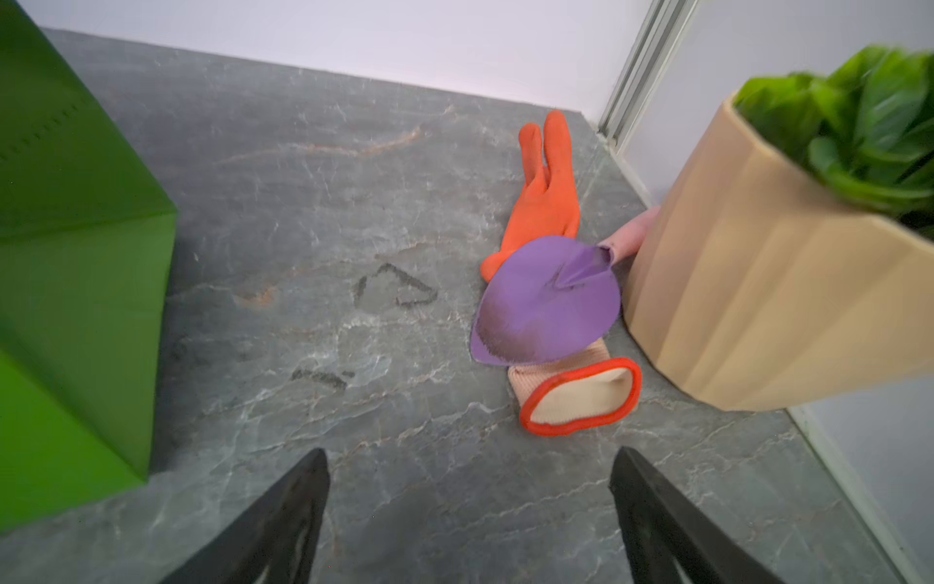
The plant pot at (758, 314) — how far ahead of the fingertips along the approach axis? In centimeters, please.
~6.8 cm
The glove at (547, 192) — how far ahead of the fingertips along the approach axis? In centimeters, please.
~18.1 cm
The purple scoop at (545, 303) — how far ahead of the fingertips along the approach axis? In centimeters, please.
~10.9 cm
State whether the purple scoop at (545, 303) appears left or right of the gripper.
Right
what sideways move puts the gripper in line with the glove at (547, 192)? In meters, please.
Right by 0.055 m
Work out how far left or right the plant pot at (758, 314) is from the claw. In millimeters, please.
Right by 133 mm
